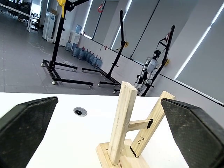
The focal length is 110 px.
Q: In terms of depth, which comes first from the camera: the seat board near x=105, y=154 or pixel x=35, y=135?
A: pixel x=35, y=135
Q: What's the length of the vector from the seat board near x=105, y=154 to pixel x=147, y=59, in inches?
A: 80.3 inches
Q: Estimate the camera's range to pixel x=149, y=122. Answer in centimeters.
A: 27.1 centimeters
